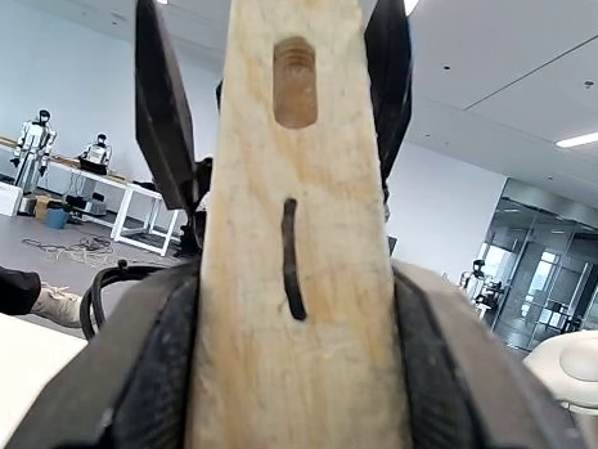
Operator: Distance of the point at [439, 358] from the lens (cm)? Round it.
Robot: Estimated at 6 centimeters.
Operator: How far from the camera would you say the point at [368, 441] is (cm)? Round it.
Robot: Estimated at 7 centimeters.
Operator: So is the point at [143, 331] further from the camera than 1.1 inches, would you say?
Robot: yep
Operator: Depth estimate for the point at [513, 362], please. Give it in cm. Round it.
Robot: Approximately 6 centimeters.
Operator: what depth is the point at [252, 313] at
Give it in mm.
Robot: That's 78 millimeters.
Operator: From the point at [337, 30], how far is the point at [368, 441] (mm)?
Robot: 95 millimeters or so.
